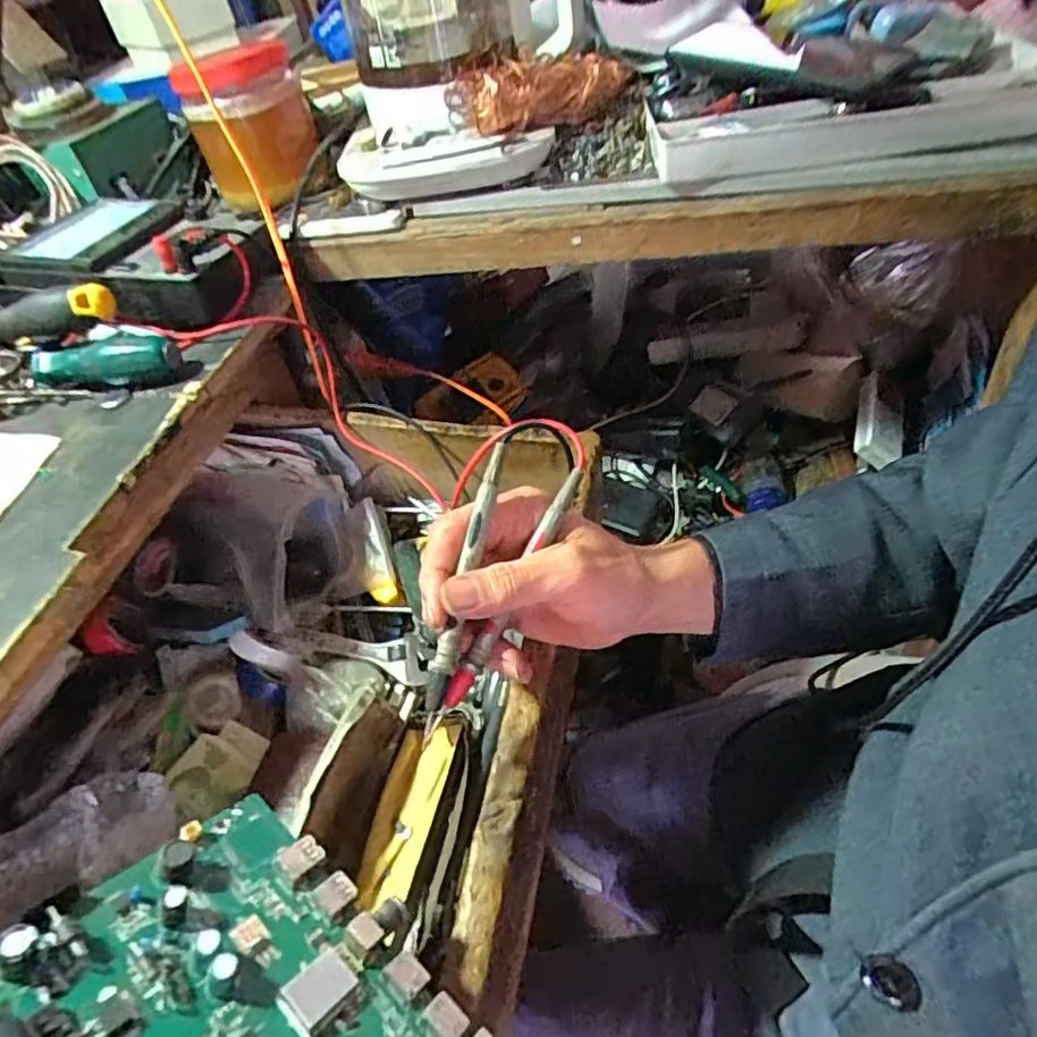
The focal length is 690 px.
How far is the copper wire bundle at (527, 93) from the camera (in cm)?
52.5
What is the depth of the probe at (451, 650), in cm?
33.3
